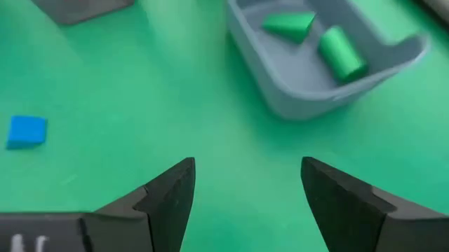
In the pointing direction, the distance still to close between the jaws and the grey bin at (278, 58) is 7.5 in.
The left/right gap between the gripper fingers and the grey bin at (278, 58) measures 2.1 in right.
Right now, the green half-round block at (287, 24) is 9.1 in from the gripper tips.
The up/down offset of the grey bin at (278, 58) from the tool axis, in the gripper's own frame, is 1.5 in up.
Measured along the approach axis, the fingertips are short of the blue block at (29, 126) by 4.8 in.
